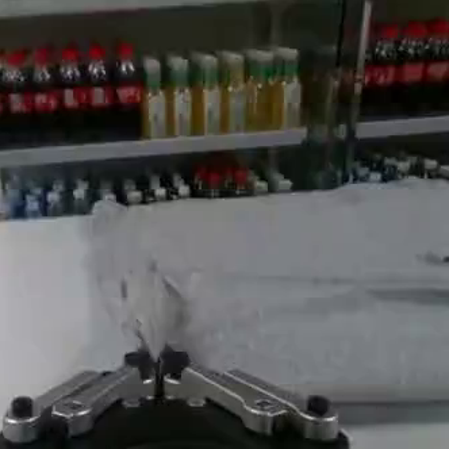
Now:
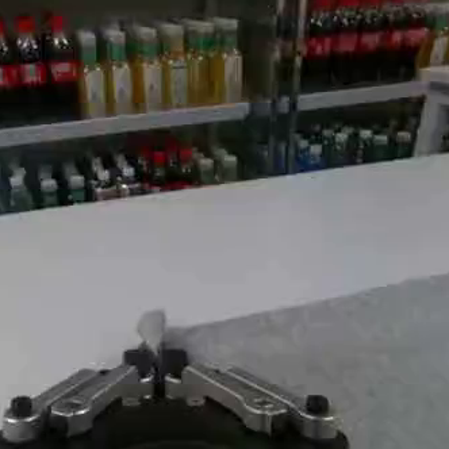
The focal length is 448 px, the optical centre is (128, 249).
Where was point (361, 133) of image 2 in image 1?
[426, 163]
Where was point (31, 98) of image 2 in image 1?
[98, 118]
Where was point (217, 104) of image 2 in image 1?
[275, 130]
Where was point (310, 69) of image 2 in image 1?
[372, 98]
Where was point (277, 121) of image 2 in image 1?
[335, 148]
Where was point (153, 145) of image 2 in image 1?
[210, 166]
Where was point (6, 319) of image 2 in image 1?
[54, 294]
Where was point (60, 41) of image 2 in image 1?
[127, 67]
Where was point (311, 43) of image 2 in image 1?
[374, 73]
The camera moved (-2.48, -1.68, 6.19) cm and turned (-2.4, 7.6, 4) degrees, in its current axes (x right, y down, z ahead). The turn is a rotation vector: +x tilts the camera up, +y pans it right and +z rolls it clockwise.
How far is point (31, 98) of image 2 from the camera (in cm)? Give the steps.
In image 1: (98, 118)
Lens distortion: small
Without the rotation = (98, 118) rotated by (2.4, -7.6, -4) degrees = (27, 99)
Parallax in x = 27 − 31 = -4 px, too small to triangulate
Estimated depth ≈ 108.8 cm
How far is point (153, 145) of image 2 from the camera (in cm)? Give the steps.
In image 1: (210, 166)
Lens distortion: small
Without the rotation = (210, 166) rotated by (2.4, -7.6, -4) degrees = (144, 144)
Parallax in x = 144 − 153 = -9 px, too small to triangulate
Estimated depth ≈ 129.5 cm
